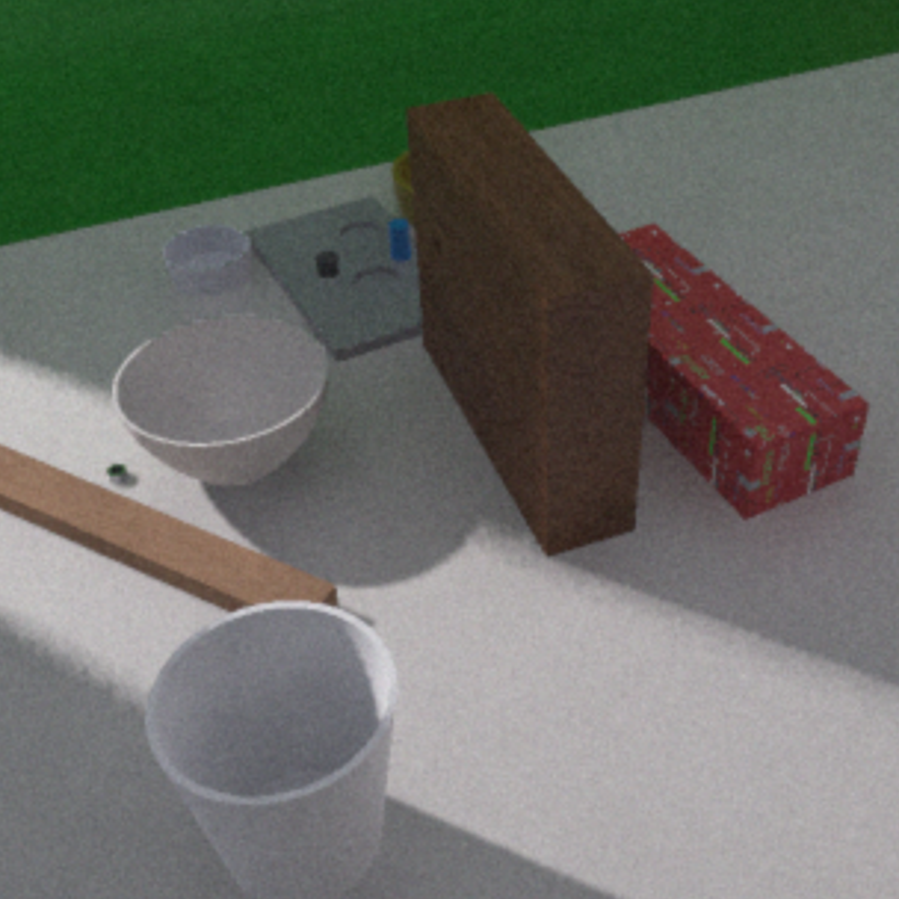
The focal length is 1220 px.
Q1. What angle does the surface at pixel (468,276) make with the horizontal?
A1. 90 degrees

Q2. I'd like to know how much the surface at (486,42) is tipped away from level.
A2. 90 degrees

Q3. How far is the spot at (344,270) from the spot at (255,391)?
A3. 5.4 inches

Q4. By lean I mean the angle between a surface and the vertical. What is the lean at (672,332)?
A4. 90 degrees

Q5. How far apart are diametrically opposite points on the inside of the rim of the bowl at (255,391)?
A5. 4.1 inches

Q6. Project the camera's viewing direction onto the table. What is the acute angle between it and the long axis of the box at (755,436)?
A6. 23 degrees

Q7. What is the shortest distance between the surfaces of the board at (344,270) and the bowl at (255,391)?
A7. 2.0 inches

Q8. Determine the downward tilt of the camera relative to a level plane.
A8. 41 degrees

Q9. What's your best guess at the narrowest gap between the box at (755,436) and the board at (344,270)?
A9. 1.9 inches

